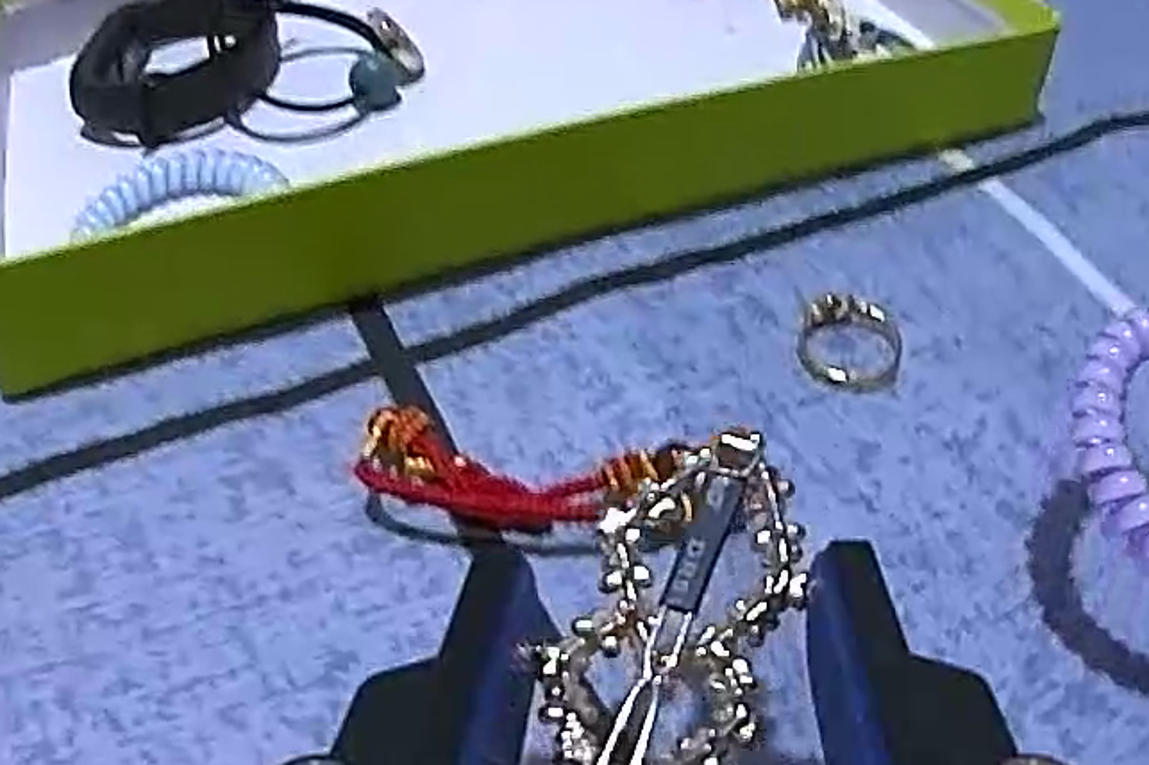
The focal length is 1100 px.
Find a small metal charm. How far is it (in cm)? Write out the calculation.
Location: (726, 479)
Opposite edges: (572, 625), (758, 728)
Size in the image = sqrt((758 - 572)^2 + (728 - 625)^2) = 213 px
True size ≈ 2.4 cm
Depth = focal length * true size / size in the image = 1100 * 2.4 / 213 = 12.4 cm
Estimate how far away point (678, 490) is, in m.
0.129
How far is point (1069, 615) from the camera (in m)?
0.179
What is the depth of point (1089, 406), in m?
0.166
